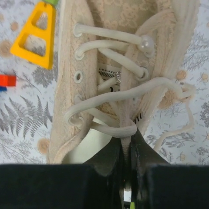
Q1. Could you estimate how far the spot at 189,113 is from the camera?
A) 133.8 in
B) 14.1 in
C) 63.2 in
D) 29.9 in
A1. B

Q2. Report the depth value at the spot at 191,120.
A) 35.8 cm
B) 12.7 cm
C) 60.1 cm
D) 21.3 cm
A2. A

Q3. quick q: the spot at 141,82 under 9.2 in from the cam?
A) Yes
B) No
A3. A

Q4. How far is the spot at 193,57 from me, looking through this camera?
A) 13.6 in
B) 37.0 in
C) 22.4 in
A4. A

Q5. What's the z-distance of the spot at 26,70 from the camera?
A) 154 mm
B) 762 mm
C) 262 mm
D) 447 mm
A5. D

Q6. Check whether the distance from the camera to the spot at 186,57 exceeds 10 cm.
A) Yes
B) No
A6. A

